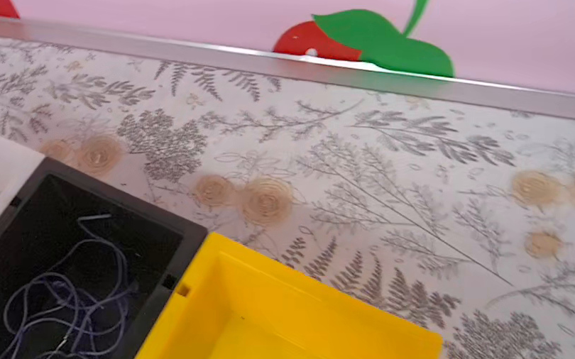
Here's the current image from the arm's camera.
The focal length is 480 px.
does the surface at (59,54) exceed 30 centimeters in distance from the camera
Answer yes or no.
Yes.
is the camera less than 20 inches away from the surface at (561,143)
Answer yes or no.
Yes.
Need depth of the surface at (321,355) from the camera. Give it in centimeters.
Approximately 28.9 centimeters.
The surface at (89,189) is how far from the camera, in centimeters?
26.8 centimeters or so.
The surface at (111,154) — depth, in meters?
That's 0.382 meters.
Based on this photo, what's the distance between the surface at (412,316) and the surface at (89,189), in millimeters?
About 210 millimeters apart.
